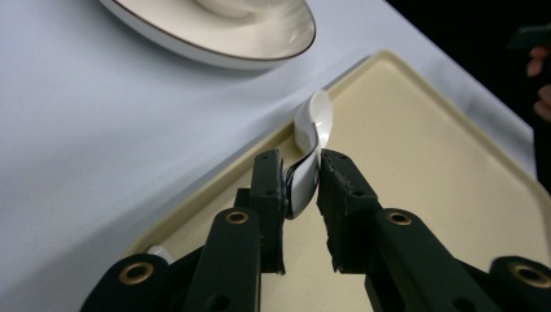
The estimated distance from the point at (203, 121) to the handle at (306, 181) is 100mm.
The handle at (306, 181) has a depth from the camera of 95mm.
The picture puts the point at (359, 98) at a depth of 270mm.
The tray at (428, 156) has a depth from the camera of 270mm.
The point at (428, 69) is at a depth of 419mm.
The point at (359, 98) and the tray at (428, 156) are 87mm apart.
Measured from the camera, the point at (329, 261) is 155mm away.
